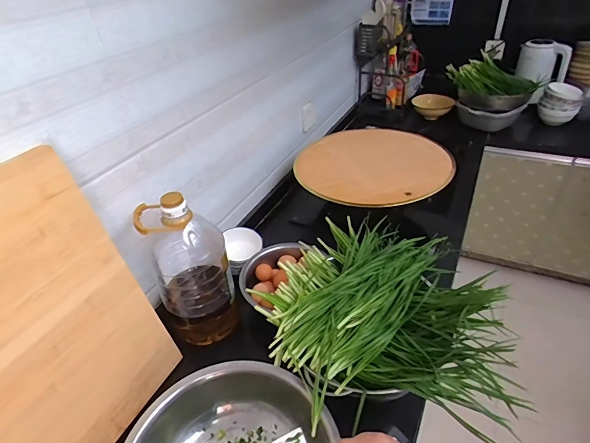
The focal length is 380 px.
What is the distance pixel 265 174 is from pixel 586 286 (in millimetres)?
1709

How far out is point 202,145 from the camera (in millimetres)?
907

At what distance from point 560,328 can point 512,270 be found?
0.397 metres

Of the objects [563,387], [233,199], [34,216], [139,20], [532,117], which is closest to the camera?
[34,216]

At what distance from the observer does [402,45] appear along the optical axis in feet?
6.232

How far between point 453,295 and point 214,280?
0.482 metres

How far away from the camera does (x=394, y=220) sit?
4.662 feet

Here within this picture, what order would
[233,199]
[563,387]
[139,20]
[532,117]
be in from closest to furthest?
[139,20]
[233,199]
[563,387]
[532,117]

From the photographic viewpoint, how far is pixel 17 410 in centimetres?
54.6

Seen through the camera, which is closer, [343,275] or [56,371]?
[56,371]

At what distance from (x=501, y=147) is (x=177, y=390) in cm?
158.9

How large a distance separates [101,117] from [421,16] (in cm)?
173.6

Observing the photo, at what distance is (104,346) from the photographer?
0.659 meters

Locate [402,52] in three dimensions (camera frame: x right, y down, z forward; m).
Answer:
(0.537, -0.845, 1.889)

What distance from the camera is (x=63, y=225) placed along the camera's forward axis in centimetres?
58.8

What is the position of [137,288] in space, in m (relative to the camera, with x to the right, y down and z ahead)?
(-0.293, 0.124, 0.700)

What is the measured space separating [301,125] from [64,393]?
42.51 inches

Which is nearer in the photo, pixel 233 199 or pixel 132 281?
pixel 132 281

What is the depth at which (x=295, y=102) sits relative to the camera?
1.335m

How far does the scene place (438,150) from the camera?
111.5cm

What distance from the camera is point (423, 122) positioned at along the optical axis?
1800 millimetres

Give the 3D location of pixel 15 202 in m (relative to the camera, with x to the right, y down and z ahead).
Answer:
(-0.392, -0.027, 0.525)

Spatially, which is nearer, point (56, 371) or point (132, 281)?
point (56, 371)
